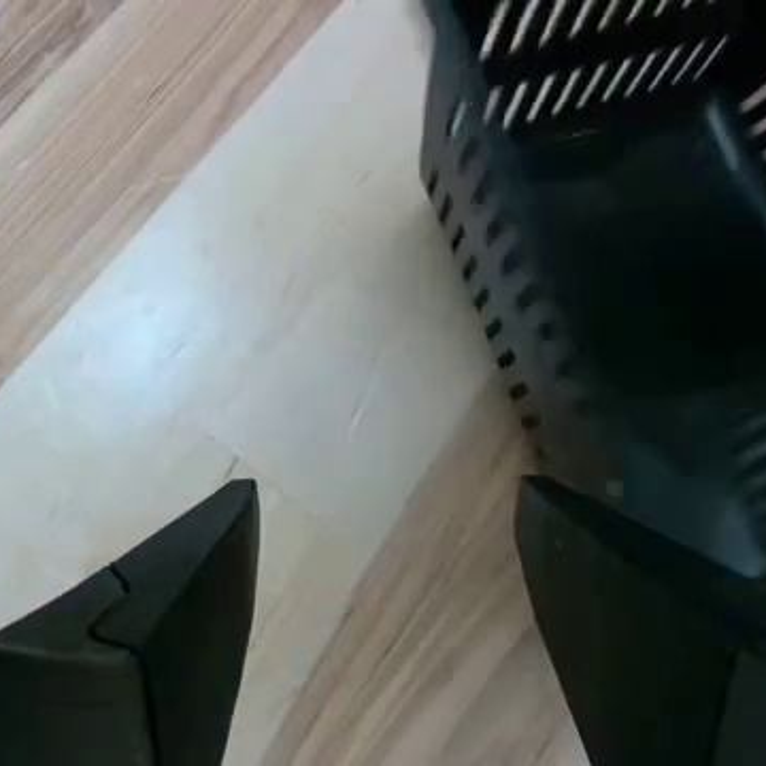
Input: What left/right and up/down correction puts the black basket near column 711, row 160 dead ahead of the jaws?
A: 83 mm left / 51 mm down
B: 83 mm right / 51 mm up
C: 83 mm right / 51 mm down
D: 83 mm left / 51 mm up
Output: B: 83 mm right / 51 mm up
